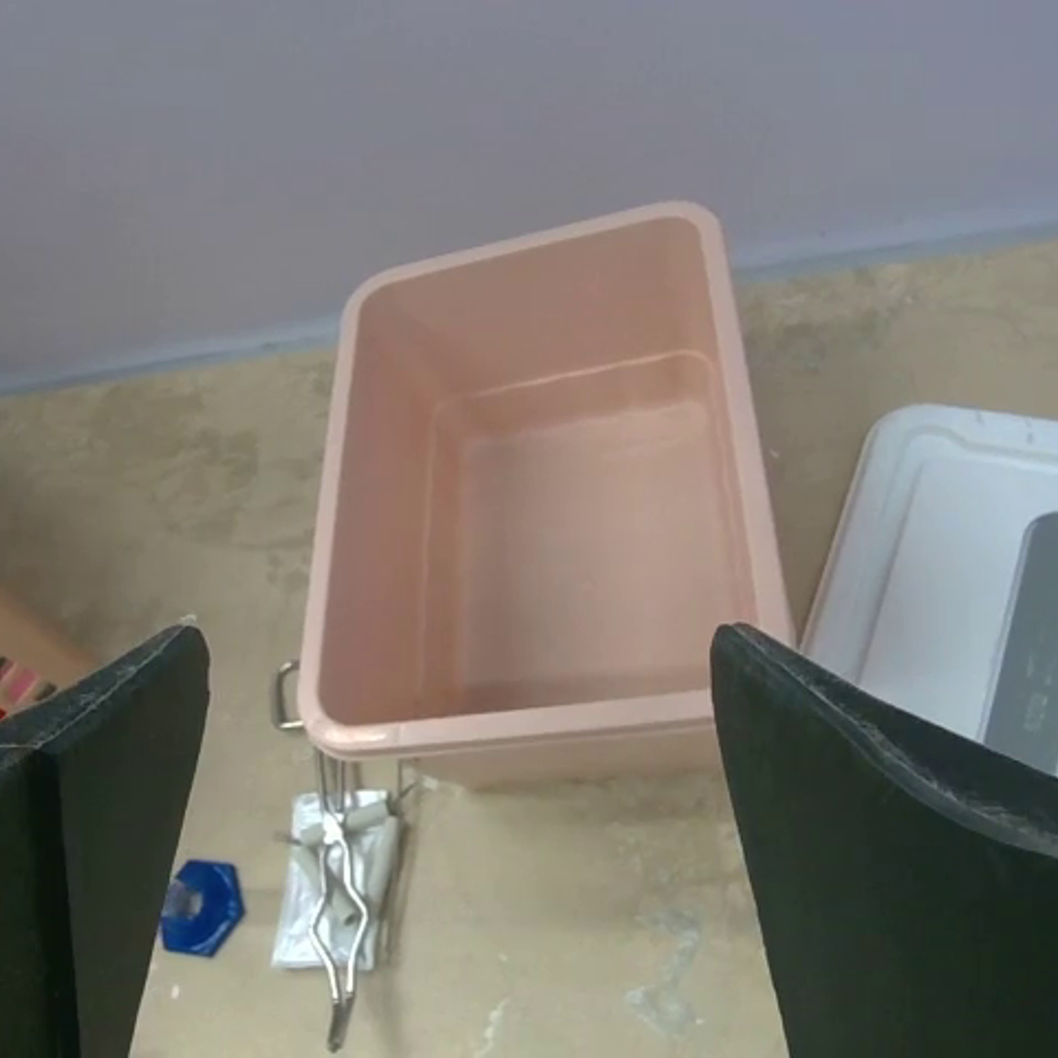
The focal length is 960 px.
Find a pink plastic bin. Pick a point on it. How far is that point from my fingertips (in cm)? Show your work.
Where the fingertips would meet: pixel (457, 643), depth ~ 15.0 cm
Pink plastic bin: pixel (543, 534), depth ~ 60.3 cm
Forward = object depth - fingertip depth = 60.3 - 15.0 = 45.3 cm
Right of the fingertips ~ 4.9 cm
Down from the fingertips ~ -2.2 cm
Distance = sqrt(forward**2 + right**2 + down**2) = sqrt(45.3**2 + 4.9**2 + (-2.2)**2) = 45.6 cm
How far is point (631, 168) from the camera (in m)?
0.62
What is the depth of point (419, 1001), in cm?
48.8
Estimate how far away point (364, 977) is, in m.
0.50
